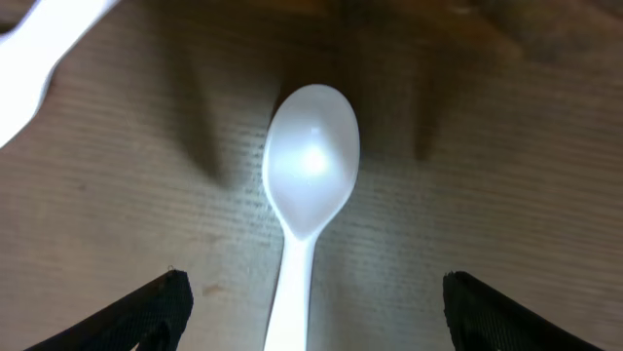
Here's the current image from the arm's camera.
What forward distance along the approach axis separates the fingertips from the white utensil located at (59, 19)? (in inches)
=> About 1.4 in, forward only.
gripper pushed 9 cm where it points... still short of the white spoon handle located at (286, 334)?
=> No.
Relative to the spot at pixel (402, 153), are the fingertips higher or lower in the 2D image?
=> In the 2D image, the fingertips appear lower than the spot at pixel (402, 153).
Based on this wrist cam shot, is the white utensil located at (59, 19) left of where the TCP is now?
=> Yes.
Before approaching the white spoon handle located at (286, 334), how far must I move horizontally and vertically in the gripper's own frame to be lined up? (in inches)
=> It's 0.5 in left and 2.7 in down in the gripper's frame.
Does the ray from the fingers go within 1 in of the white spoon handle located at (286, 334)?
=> No.
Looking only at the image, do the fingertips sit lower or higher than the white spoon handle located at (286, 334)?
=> The fingertips are higher in the image.
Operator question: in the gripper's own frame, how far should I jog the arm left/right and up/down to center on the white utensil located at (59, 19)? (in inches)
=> The alignment correction needed for the white utensil located at (59, 19) in the gripper's frame is 3.0 in left and 2.9 in up.
